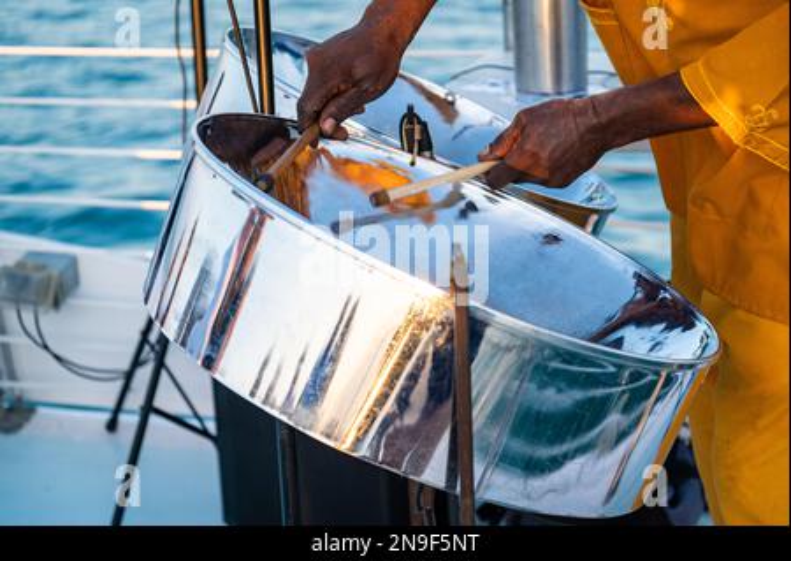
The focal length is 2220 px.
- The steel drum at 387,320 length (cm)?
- 55.0 cm
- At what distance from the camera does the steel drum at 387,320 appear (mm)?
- 2183 mm
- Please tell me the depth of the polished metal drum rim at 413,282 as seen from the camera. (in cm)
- 215.8 cm
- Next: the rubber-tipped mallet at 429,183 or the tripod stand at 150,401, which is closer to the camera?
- the rubber-tipped mallet
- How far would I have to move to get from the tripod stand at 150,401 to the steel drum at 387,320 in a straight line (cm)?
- 114.1 cm
